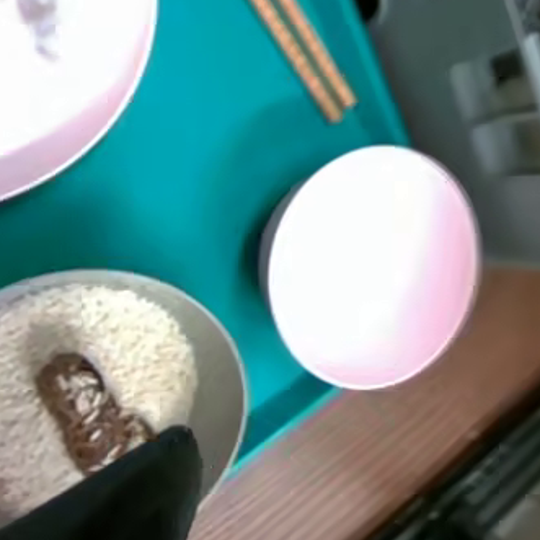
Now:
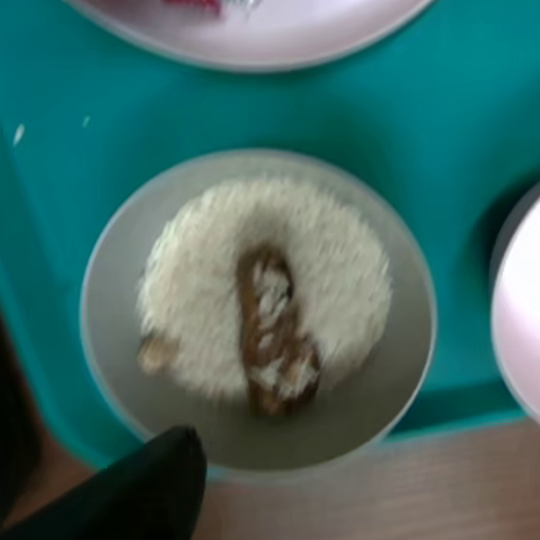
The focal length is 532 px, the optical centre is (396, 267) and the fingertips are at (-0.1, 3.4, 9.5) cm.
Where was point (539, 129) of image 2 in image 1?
[257, 169]
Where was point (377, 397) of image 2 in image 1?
[214, 434]
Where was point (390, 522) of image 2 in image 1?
[272, 528]
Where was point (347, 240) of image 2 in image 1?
[132, 320]
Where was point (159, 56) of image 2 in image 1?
out of view
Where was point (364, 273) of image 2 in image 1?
[159, 340]
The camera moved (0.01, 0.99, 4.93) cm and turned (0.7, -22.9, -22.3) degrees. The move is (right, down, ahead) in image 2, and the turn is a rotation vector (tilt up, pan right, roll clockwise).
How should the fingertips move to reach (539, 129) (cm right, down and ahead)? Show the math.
Match in image 1: (257, 169)
Lens distortion: small
Corrected for the turn = (257, 169) rotated by (-0.7, 22.9, 22.3) degrees = (514, 173)
Shift in y = 173 − 129 = 44 px
Pixels from centre = 173 − 267 = -94 px
Depth = (focal length × move down − pixels from centre × move ahead) ÷ shift = (532 × 0.99 − (-94) × 4.93) ÷ 44 = (526.68 − (-463.42)) ÷ 44 = 990.1 ÷ 44 = 22.5 cm
Right of the camera = (x − centre x) × depth ÷ focal length = (539 − 396) × 22.5 ÷ 532 = 6.0 cm
Down from the camera = (y − centre y) × depth ÷ focal length = (129 − 267) × 22.5 ÷ 532 = -5.8 cm
Offset = (right, down, depth) − fingertips = (6.0, -5.8, 22.5) − (-0.1, 3.4, 9.5) = (6.1, -9.2, 13.0) cm
Is that point where the fingertips would close? no
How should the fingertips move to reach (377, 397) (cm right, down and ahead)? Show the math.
Match in image 1: (214, 434)
Lens distortion: small
Corrected for the turn = (214, 434) rotated by (-0.7, 22.9, 22.3) degrees = (381, 392)
Shift in y = 392 − 397 = -5 px, too small to triangulate
Estimated depth ≈ 20.9 cm
Right of the camera = (x − centre x) × depth ÷ focal length = (377 − 396) × 20.9 ÷ 532 = -0.7 cm
Down from the camera = (y − centre y) × depth ÷ focal length = (397 − 267) × 20.9 ÷ 532 = 5.1 cm
Offset = (right, down, depth) − fingertips = (-0.7, 5.1, 20.9) − (-0.1, 3.4, 9.5) = (-0.6, 1.7, 11.4) cm
Is that point where the fingertips would close? no
